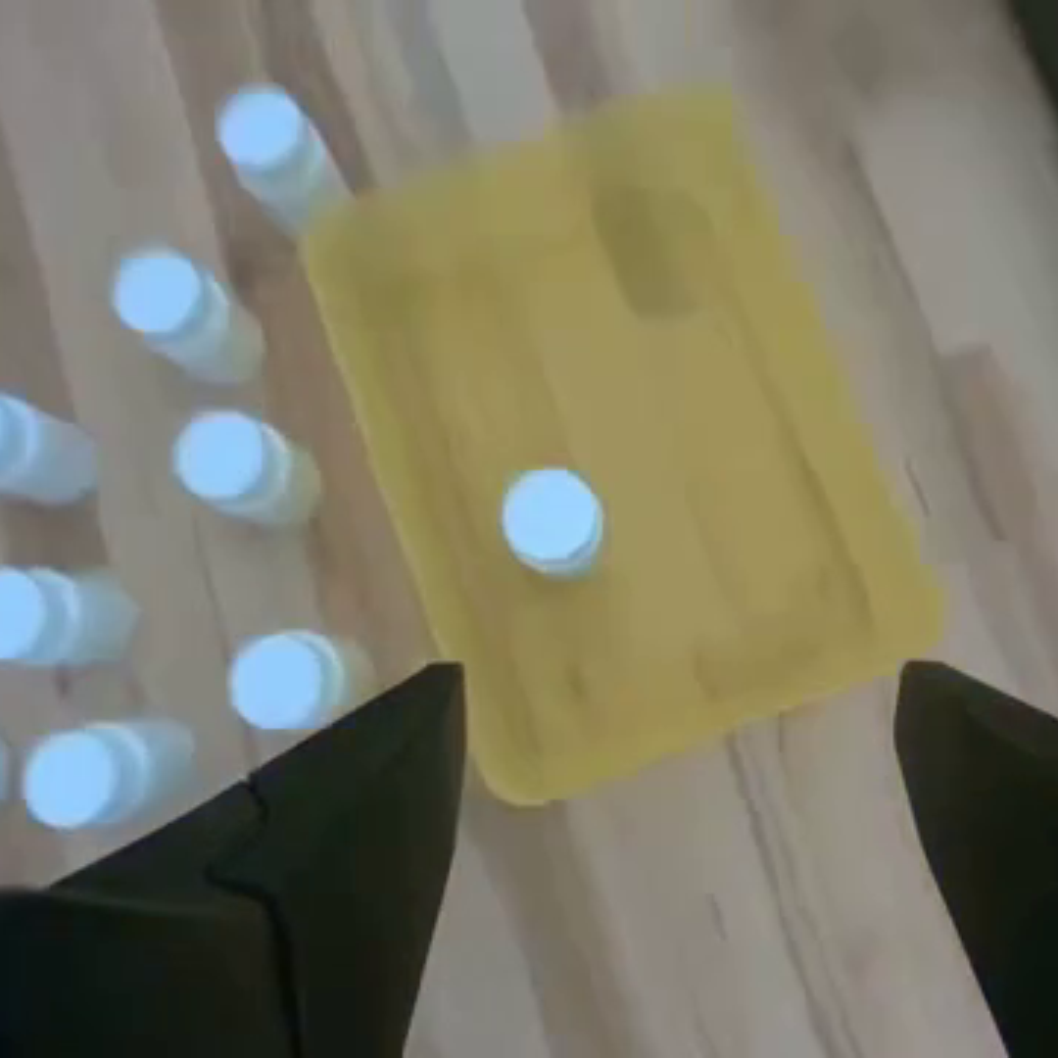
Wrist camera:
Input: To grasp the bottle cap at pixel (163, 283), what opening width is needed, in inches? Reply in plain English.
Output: A gripper closing on the bottle cap at pixel (163, 283) needs an opening of about 1.5 in.
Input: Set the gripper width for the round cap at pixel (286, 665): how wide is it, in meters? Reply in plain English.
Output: For the round cap at pixel (286, 665), the width is 0.041 m.
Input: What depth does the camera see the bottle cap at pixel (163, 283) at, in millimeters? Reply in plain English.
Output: The depth of the bottle cap at pixel (163, 283) is 381 mm.
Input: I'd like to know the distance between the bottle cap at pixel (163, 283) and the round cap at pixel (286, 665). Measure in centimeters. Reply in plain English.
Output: In the real scene, the bottle cap at pixel (163, 283) and the round cap at pixel (286, 665) are separated by 16.2 cm, point to point.
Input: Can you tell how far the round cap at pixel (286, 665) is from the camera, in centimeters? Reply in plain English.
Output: The z-distance from the camera to the round cap at pixel (286, 665) is 35.9 cm.
